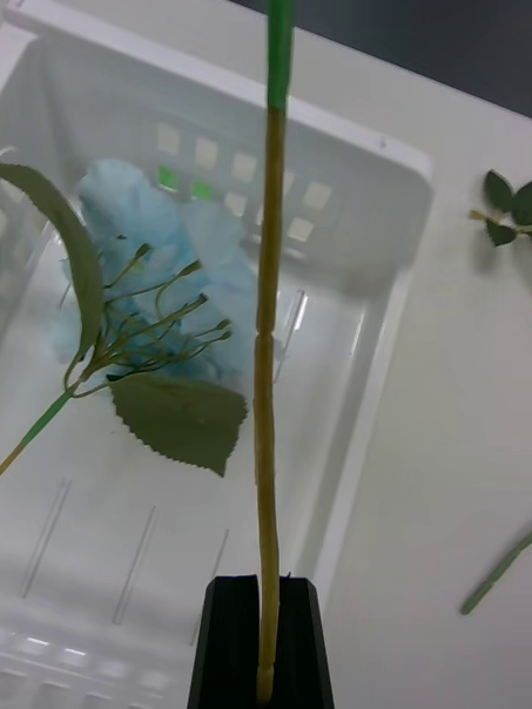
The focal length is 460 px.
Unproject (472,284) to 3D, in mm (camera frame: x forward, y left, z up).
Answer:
(389, -174, 59)

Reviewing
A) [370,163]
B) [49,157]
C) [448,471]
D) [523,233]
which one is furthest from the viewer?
[523,233]

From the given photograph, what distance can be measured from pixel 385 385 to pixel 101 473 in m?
0.215

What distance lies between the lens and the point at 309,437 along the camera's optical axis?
1.074 ft

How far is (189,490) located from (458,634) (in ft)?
0.722

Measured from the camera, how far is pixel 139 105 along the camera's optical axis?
0.267 m

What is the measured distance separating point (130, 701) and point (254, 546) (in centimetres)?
11.1

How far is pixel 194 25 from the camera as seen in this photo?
39.8cm

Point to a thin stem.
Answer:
[268,372]

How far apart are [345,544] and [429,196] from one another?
0.239 m

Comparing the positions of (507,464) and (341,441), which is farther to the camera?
(507,464)

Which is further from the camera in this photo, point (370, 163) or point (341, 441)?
point (341, 441)

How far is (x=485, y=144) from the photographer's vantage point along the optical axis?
16.66 inches

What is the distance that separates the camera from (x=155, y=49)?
244mm

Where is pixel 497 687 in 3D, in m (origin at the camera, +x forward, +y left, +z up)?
(0.322, -0.165, -0.238)

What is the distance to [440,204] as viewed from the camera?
401 mm

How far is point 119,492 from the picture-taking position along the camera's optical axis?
0.980 ft

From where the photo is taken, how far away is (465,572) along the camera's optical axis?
0.336 meters
